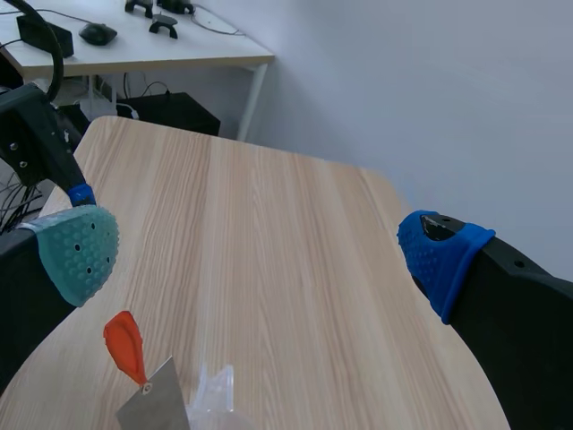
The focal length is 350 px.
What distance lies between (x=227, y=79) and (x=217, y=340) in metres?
1.296

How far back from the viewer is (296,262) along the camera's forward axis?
0.514 metres

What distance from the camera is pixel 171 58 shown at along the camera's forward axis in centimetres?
100.9

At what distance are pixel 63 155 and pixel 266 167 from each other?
485 millimetres

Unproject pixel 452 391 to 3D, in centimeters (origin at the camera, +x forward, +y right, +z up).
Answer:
(43.4, 20.1, -22.3)

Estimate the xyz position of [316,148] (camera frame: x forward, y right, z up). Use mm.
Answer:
(1210, 84, 224)

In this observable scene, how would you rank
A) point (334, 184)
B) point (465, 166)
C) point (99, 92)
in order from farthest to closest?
point (99, 92), point (465, 166), point (334, 184)

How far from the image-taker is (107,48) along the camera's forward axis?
930 mm

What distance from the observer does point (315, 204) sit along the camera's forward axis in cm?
62.8

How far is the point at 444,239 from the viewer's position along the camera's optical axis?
94 millimetres

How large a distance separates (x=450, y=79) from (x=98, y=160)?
773mm

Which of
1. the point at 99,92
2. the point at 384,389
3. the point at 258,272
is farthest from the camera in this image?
the point at 99,92

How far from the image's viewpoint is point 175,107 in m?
1.278

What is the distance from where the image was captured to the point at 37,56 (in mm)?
789

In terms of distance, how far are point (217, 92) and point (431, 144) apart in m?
0.983

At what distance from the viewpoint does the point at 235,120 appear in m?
1.542

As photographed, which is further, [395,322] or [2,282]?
[395,322]

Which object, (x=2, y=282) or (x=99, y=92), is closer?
(x=2, y=282)

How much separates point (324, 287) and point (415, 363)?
0.152 m

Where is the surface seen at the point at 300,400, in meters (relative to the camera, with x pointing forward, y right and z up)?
(0.369, 0.009, -0.199)

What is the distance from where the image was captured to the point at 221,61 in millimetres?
1133

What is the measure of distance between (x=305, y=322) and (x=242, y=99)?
1.222 m

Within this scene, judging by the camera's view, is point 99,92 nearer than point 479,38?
No
